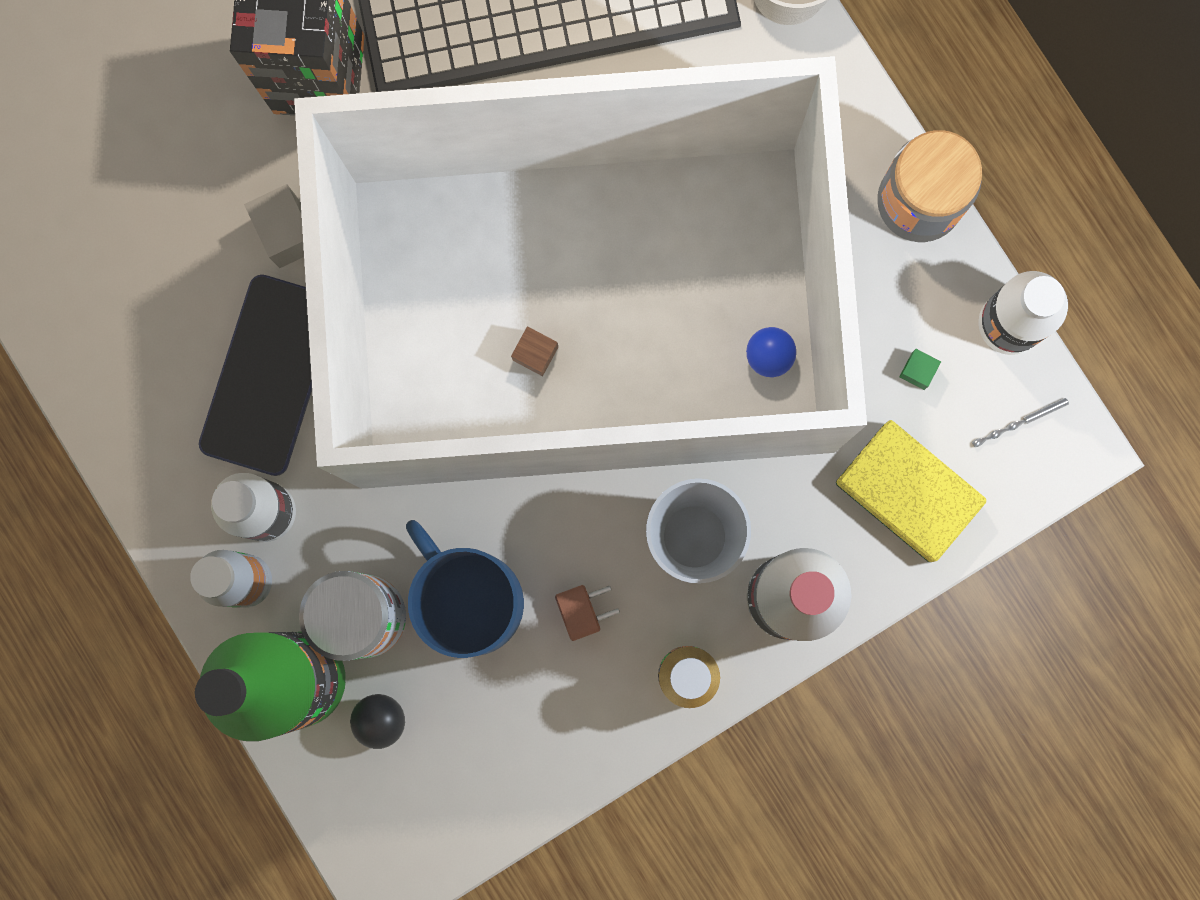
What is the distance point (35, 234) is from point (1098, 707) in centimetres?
125.3

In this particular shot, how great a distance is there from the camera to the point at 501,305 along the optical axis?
1.574m

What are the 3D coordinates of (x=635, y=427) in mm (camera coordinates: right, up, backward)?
(24, 16, -1346)

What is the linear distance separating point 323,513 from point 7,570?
782 mm

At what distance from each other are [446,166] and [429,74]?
8.6 cm

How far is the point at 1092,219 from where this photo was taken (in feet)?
7.268

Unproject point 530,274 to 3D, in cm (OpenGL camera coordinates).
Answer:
(-5.6, 14.2, -157.6)

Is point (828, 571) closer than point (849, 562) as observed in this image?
Yes

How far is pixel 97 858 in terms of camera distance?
2.171 m

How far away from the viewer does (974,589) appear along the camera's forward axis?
7.154 feet

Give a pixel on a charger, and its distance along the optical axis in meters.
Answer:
[581, 611], 1.534 meters

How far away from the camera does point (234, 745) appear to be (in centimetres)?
217.9

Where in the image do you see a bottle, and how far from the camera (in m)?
[689,676], 1.452 m

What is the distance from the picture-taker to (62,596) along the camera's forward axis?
7.210 ft

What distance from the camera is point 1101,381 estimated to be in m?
2.199

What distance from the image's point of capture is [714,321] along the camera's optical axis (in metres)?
1.570

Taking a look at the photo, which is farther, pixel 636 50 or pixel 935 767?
pixel 935 767

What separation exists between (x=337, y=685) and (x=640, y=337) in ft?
1.198

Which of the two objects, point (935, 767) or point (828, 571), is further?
point (935, 767)
